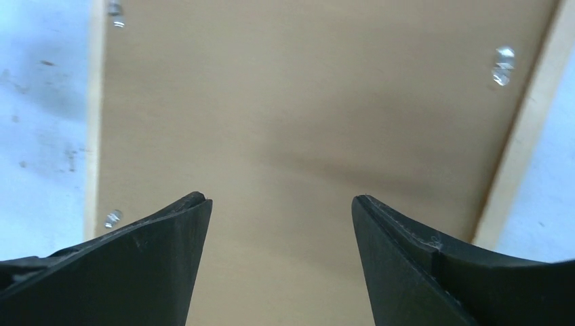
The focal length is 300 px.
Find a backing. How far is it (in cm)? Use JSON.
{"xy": [304, 116], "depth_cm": 23.1}
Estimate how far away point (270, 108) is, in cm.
23.5
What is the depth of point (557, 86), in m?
0.191
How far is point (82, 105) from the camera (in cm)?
27.2
